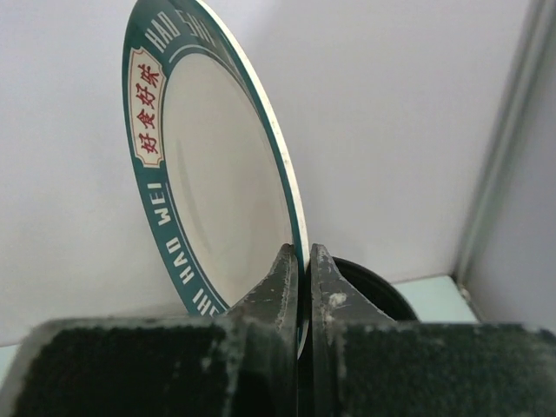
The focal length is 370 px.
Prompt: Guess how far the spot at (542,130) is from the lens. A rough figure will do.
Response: 19 inches

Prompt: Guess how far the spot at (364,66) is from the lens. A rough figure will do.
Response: 18 inches

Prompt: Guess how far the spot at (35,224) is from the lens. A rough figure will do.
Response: 22 inches

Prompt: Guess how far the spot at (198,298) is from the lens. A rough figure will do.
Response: 10 inches

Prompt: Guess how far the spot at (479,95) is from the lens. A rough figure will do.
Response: 20 inches

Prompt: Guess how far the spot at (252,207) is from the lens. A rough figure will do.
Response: 8 inches

